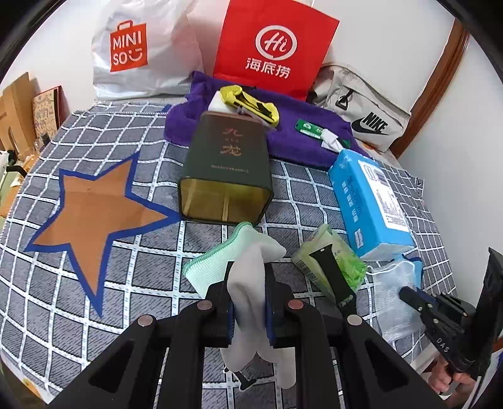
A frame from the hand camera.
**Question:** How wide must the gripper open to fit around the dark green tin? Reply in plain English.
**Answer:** The span of the dark green tin from edge to edge is 7.6 centimeters.

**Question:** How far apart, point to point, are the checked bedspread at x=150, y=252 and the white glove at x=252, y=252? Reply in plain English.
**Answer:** Between the checked bedspread and the white glove, the distance is 11.0 centimeters.

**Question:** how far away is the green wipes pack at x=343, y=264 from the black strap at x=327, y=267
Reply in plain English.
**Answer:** The distance separating the black strap and the green wipes pack is roughly 2.3 centimeters.

